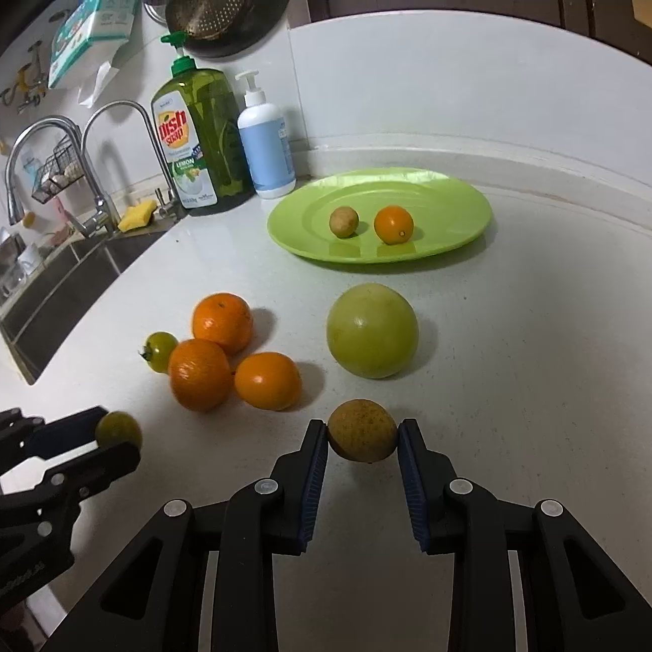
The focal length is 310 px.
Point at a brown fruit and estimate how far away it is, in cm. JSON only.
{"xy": [360, 428], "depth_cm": 11.1}
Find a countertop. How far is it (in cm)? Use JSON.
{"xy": [533, 402], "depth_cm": 15.2}
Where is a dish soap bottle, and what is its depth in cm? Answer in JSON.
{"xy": [201, 140], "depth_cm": 29.3}
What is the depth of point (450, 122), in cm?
31.2
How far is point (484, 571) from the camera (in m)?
0.047
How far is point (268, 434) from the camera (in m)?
0.157
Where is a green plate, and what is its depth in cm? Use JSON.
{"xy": [437, 190], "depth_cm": 31.2}
